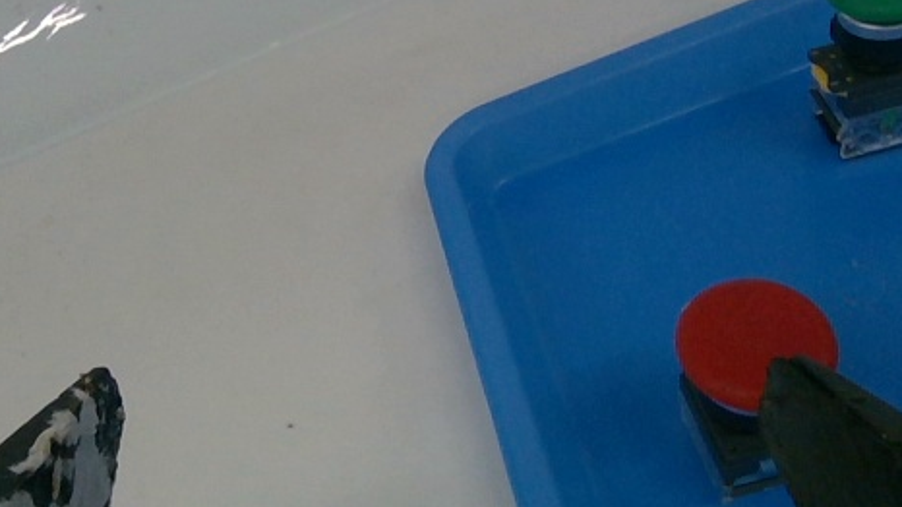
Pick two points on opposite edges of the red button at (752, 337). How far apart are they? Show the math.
True size ≈ 3.8 cm
Edges: (686, 374), (815, 304)
Apparent size = √((815 - 686)² + (374 - 304)²) = 147 px
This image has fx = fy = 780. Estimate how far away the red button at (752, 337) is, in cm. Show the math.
Depth = focal length × true size / apparent size = 780 × 3.8 / 147 = 20.2 cm
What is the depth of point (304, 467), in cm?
30.6
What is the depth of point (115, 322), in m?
0.40
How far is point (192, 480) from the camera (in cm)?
32.1
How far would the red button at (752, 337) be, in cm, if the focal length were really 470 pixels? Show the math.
Depth = focal length × true size / apparent size = 470 × 3.8 / 147 = 12.1 cm
